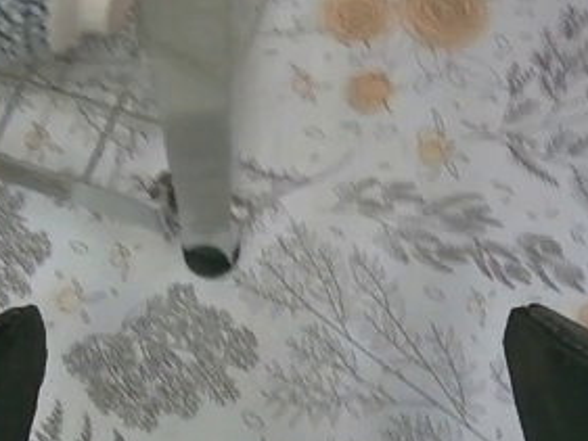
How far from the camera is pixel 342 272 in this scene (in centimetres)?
33.6

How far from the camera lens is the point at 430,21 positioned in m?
0.373

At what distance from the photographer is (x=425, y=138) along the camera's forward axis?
35.6 centimetres

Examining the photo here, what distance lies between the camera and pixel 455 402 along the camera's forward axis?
0.323 metres

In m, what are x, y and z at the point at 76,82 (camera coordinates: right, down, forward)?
(-0.095, -0.060, 0.356)

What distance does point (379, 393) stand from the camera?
322 mm

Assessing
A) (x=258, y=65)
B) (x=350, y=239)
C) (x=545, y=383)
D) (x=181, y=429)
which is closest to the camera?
(x=545, y=383)

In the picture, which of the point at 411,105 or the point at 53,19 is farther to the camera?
the point at 411,105

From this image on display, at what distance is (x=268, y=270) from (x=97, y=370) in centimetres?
7.9

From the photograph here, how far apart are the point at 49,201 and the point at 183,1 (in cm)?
20.4

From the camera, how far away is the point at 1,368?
0.127 meters

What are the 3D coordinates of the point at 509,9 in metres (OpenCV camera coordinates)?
(0.099, -0.097, 0.377)

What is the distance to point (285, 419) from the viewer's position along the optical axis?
318 mm

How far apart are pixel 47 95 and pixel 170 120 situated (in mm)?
169

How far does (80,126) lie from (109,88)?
0.84 inches

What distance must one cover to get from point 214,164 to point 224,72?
0.055 meters

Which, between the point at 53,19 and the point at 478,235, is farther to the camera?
the point at 478,235

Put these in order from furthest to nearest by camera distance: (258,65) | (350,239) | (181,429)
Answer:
(258,65) → (350,239) → (181,429)

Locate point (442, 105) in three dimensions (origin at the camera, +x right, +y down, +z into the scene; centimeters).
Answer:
(6.5, -5.0, 36.1)

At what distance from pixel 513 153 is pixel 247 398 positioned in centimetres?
15.4

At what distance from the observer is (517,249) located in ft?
1.124

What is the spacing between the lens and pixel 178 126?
0.683ft
